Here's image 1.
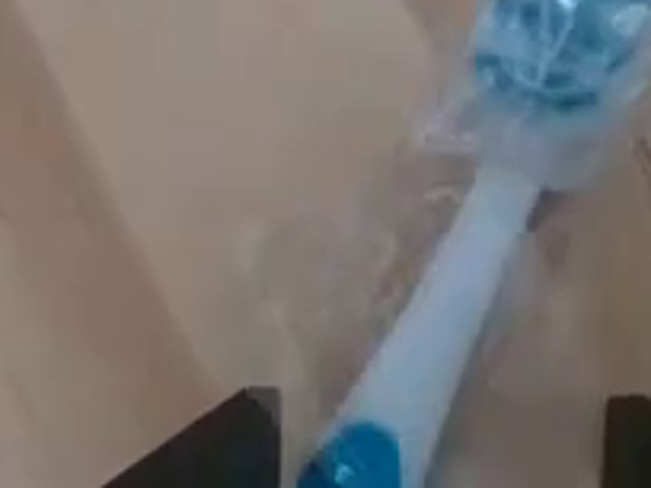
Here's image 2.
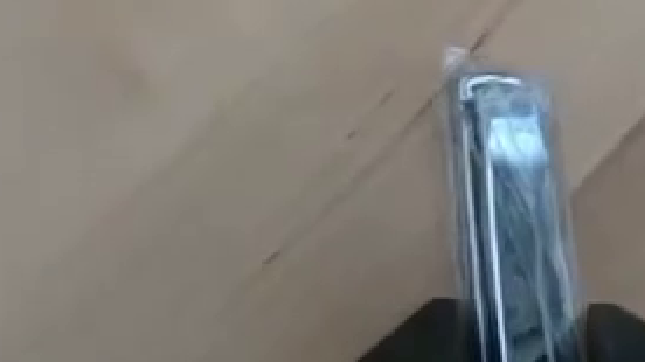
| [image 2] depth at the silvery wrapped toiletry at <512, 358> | 9.5cm |
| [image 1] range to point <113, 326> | 12.3cm |
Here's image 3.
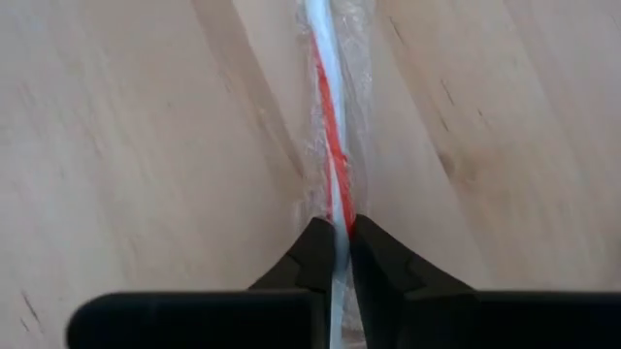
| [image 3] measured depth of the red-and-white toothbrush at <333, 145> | 10.8cm |
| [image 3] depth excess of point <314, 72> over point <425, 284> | 5.3cm |
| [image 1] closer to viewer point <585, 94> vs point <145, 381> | Point <585, 94> |
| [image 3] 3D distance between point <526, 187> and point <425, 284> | 7.9cm |
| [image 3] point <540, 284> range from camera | 11.3cm |
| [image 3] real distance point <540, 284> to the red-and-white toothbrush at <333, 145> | 9.1cm |
